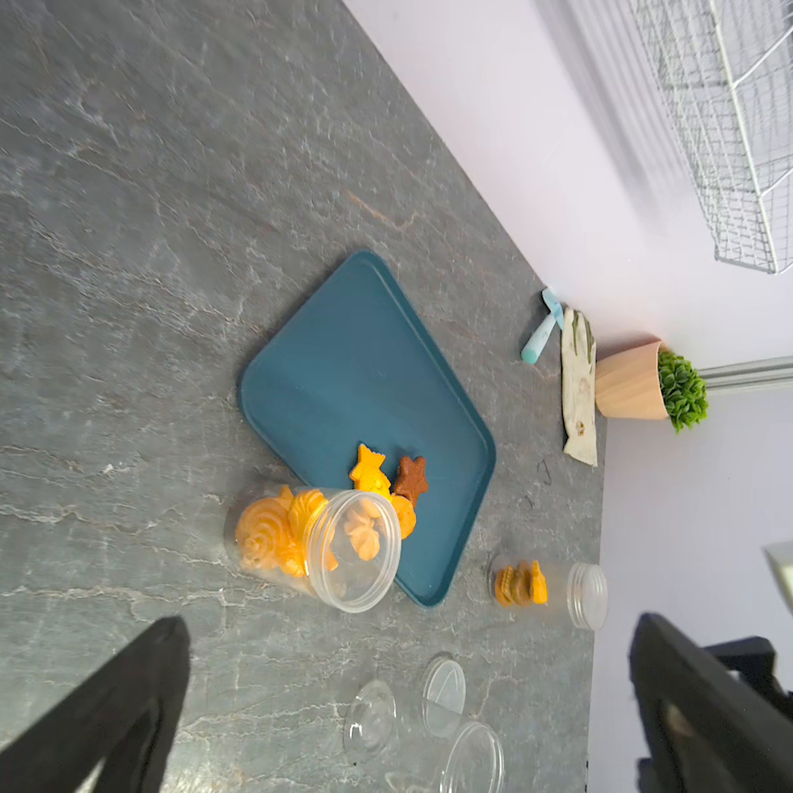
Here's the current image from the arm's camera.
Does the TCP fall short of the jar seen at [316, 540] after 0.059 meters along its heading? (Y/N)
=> Y
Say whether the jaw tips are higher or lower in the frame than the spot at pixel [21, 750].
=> Higher
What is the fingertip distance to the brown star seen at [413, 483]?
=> 0.350 meters
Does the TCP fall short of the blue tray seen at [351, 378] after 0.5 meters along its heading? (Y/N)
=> N
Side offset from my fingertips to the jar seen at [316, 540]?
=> 0.045 meters to the left
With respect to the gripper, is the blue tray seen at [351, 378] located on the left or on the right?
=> Left
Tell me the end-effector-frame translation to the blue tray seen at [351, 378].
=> 0.044 meters to the left, then 0.093 meters down, then 0.322 meters forward
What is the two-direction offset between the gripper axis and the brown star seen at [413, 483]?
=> 0.015 meters to the right, then 0.189 meters down
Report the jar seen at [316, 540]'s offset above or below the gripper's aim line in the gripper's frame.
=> 0.092 meters down
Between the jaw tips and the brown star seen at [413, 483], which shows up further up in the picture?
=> The brown star seen at [413, 483]
